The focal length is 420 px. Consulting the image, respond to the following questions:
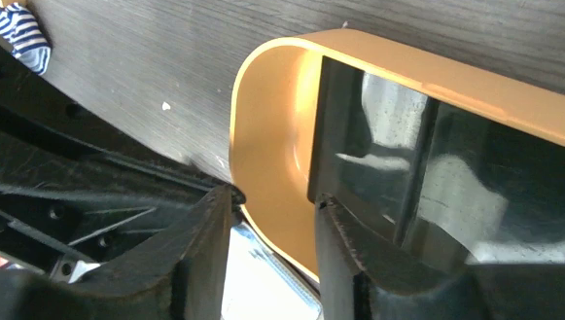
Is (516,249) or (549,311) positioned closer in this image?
(549,311)

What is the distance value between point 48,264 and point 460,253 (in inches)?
7.24

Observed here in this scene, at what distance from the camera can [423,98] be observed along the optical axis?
0.159m

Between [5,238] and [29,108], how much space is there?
61 mm

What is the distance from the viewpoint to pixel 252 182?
207 mm

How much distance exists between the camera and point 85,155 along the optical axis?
17.2 centimetres

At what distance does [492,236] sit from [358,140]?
0.065 metres

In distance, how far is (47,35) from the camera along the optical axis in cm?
42.1

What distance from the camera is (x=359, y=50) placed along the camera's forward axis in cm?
14.6

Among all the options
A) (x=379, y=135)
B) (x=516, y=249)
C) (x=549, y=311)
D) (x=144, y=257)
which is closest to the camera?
(x=549, y=311)

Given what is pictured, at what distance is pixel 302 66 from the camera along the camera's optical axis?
19.3 cm

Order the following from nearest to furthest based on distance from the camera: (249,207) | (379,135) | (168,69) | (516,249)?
(516,249)
(379,135)
(249,207)
(168,69)

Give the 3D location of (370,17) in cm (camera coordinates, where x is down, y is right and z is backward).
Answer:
(-6.0, 3.7, -17.5)

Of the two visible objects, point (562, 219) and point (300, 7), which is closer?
point (562, 219)

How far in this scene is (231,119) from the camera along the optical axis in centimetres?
18.9

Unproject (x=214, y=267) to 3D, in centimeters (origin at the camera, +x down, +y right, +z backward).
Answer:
(2.7, -1.7, -10.5)

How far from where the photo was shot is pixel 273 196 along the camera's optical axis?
21.2 centimetres

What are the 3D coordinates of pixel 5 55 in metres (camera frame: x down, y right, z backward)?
(-0.041, -0.109, -0.163)

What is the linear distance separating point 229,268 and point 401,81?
0.738 feet

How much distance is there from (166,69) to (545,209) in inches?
9.50

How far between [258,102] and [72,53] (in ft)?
0.940

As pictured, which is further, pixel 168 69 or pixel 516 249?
pixel 168 69

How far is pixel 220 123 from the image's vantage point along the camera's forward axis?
271 millimetres
